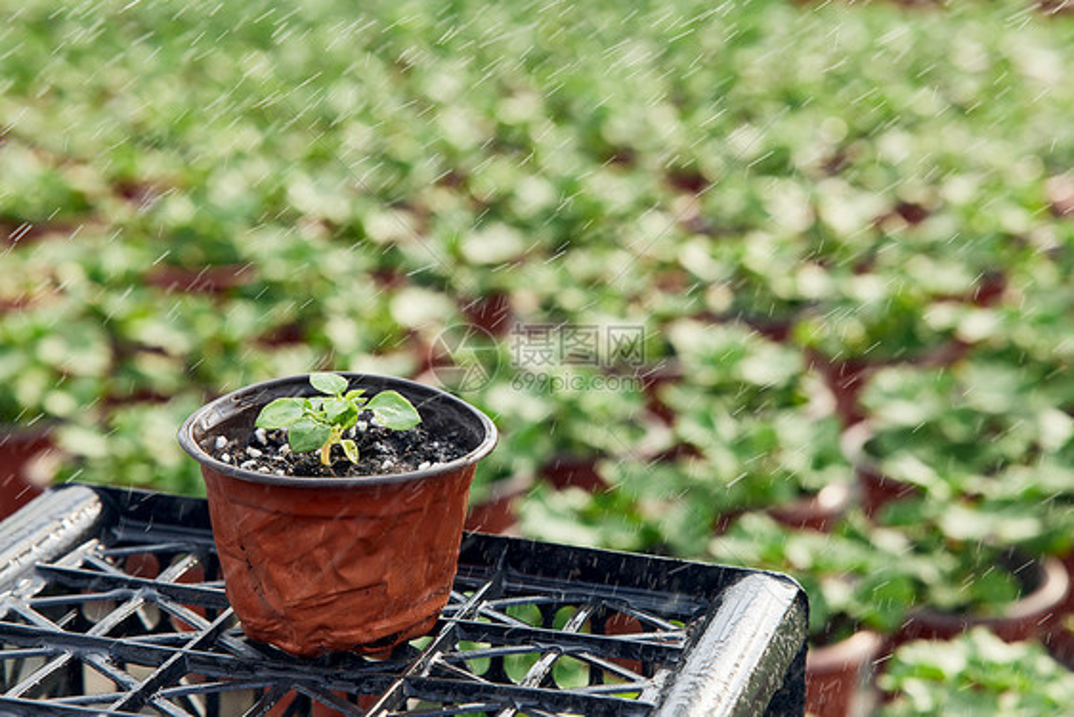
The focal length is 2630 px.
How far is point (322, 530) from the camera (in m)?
0.993
